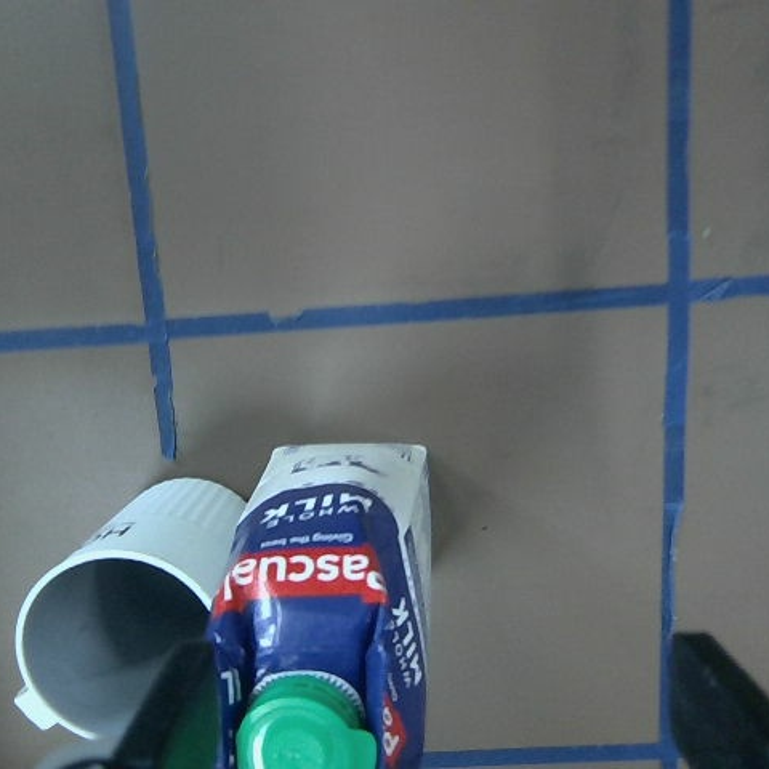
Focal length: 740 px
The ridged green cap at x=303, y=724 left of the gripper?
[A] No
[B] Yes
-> B
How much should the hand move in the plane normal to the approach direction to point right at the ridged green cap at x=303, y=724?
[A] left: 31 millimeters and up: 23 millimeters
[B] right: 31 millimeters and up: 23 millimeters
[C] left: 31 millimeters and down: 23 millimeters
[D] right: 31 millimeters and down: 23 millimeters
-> C
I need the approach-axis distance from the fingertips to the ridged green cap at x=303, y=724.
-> 14 millimeters
